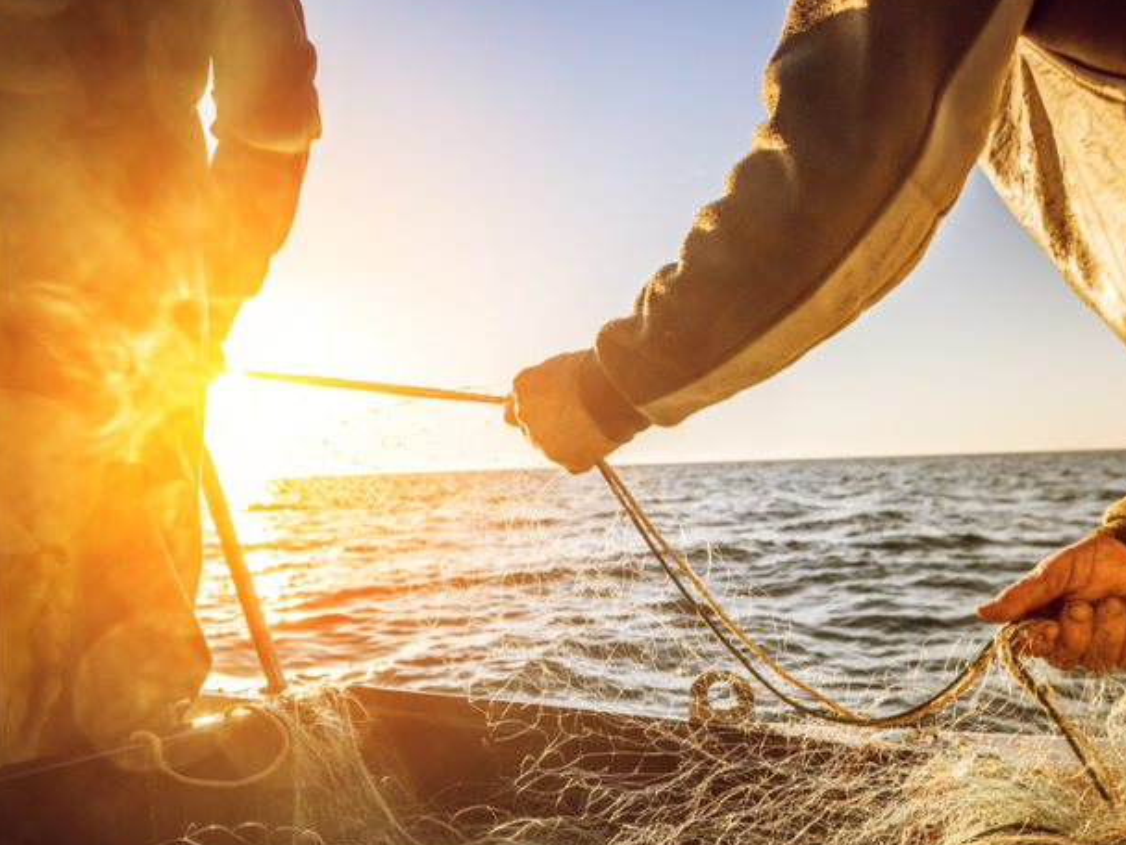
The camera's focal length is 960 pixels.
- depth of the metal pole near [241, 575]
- 1447 mm
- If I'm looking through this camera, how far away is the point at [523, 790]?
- 1338 mm
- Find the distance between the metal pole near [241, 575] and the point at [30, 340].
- 519 mm
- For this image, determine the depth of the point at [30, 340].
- 1009 mm
